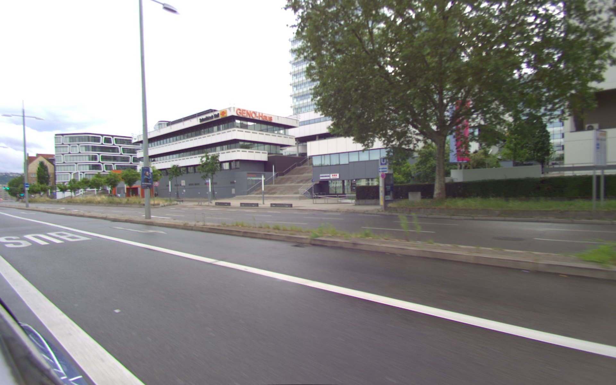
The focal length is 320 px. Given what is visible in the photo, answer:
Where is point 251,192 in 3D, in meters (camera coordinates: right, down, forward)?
(-10.10, 0.10, 62.33)

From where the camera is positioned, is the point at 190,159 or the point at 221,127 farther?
the point at 190,159

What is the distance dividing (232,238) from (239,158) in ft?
176

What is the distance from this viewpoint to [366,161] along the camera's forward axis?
156 ft

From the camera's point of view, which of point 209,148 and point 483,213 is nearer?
point 483,213

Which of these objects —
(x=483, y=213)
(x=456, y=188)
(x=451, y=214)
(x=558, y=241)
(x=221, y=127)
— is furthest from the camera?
(x=221, y=127)

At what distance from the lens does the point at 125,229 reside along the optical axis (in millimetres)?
14626

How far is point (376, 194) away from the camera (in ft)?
97.3

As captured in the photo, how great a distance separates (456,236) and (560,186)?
1510 cm

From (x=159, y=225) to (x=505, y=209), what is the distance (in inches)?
680

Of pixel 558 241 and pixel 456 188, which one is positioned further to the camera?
pixel 456 188

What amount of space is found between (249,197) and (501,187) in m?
42.7

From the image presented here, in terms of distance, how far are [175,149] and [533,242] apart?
78865 millimetres

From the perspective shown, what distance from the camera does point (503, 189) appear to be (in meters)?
22.6

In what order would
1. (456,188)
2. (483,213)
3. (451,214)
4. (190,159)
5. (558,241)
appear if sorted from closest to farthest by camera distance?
(558,241), (483,213), (451,214), (456,188), (190,159)

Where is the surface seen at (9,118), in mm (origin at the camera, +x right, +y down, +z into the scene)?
(-39824, -9625, 43378)

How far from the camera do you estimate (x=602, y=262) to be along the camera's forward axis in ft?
18.0

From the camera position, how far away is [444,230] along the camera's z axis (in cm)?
1242

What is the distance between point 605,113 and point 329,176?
3295 centimetres

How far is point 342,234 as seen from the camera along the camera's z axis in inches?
392

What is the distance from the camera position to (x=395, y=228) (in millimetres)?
13716

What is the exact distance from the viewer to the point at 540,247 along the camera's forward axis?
8.38 metres

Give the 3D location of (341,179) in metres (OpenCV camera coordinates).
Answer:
(5.99, -1.81, 50.60)
